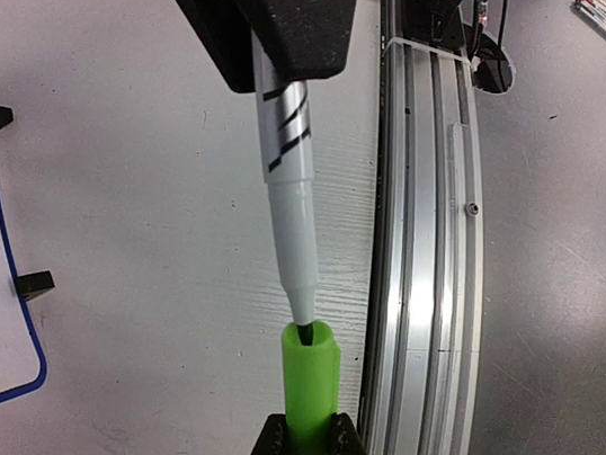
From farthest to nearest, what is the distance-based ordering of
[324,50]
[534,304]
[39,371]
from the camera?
[534,304]
[39,371]
[324,50]

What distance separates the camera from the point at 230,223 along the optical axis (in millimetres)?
283

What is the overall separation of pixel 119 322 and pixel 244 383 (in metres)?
0.101

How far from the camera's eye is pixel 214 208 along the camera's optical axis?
283mm

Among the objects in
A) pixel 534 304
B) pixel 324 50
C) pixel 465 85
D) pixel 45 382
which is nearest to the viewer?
pixel 324 50

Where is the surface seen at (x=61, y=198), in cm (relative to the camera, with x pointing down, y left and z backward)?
(-2.3, 19.0, -26.1)

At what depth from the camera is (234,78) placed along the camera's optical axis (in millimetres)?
71

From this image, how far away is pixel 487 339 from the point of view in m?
0.292

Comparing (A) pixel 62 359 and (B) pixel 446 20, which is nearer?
(A) pixel 62 359

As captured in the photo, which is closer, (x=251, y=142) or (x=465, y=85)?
(x=251, y=142)

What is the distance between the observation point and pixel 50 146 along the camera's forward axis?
0.876 feet

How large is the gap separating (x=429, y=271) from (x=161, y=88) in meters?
0.270

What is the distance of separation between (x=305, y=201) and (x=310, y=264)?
0.012 meters

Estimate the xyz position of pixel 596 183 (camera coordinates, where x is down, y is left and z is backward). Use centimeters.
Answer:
(-5.5, -35.6, -37.0)

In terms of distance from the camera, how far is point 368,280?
0.967 ft

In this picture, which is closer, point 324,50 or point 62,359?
point 324,50

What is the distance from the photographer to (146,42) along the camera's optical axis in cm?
30.5

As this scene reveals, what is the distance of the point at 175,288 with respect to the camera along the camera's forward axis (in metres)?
0.264

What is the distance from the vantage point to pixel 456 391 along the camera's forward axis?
27.4 cm

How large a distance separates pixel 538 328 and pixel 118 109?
0.424 m

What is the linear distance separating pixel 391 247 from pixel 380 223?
2.9 centimetres

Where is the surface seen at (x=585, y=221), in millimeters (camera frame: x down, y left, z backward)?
(-8, -316, -350)

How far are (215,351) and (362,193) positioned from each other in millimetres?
169
